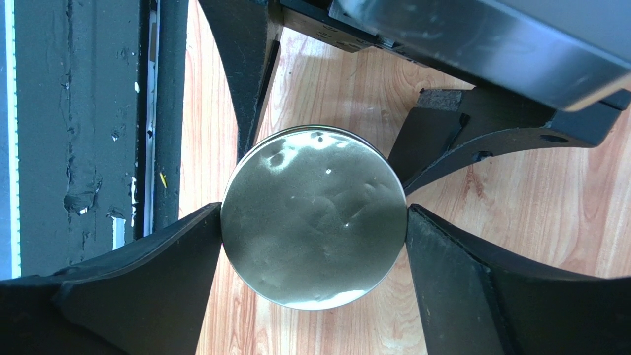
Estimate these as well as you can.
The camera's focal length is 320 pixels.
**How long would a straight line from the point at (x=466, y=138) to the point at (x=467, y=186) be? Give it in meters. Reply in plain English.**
Straight-line distance, the point at (x=466, y=138) to the point at (x=467, y=186): 0.076 m.

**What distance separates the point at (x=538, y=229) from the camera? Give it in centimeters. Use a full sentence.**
The distance from the camera to the point at (x=538, y=229) is 18.5 cm.

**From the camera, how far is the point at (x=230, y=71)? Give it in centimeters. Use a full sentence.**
The distance from the camera to the point at (x=230, y=71) is 11.9 cm.

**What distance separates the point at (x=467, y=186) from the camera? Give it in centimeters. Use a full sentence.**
The camera sees the point at (x=467, y=186) at a depth of 19.2 cm.

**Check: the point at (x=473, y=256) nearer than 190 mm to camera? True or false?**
true

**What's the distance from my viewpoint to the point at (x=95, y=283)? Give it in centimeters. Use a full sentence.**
The point at (x=95, y=283) is at a depth of 6.4 cm.

